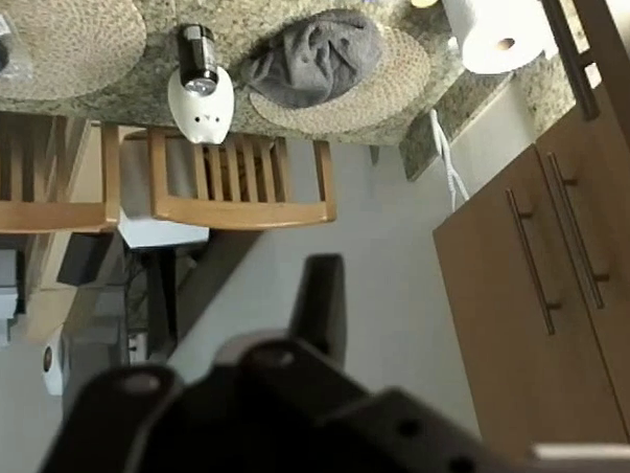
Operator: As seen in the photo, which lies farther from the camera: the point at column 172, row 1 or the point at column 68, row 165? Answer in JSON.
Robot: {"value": "point at column 68, row 165"}
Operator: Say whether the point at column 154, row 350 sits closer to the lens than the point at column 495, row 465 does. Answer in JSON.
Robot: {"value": false}
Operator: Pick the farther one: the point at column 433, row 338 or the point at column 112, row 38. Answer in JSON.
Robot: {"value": "point at column 433, row 338"}
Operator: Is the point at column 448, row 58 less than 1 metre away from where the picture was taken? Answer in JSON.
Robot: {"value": false}
